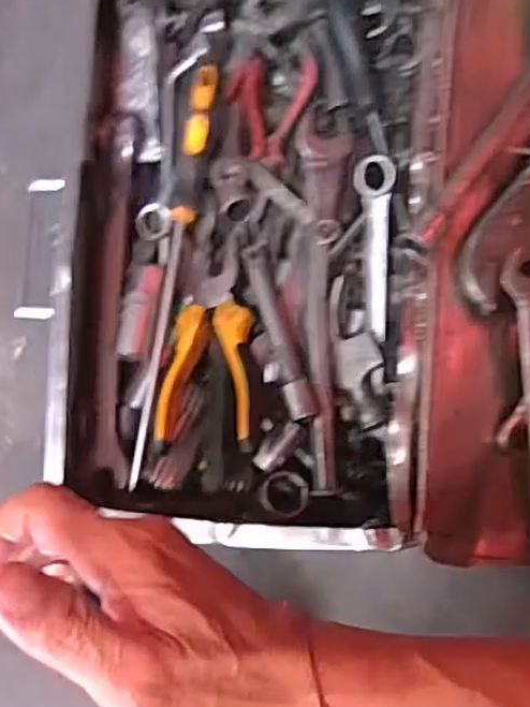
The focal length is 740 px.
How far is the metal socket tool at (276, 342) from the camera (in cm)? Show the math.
Opposite edges: (249, 244), (306, 422)
Physical span across the view ≈ 12.7 cm
Apparent span = √((306 − 249)² + (422 − 244)²) = 187 px
Depth = focal length × physical span / apparent span = 740 × 12.7 / 187 = 50.3 cm
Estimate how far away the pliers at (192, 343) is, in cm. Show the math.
Opposite edges: (236, 264), (235, 433)
Physical span across the view ≈ 11.4 cm
Apparent span = √((236 − 235)² + (433 − 264)²) = 169 px
Depth = focal length × physical span / apparent span = 740 × 11.4 / 169 = 49.9 cm
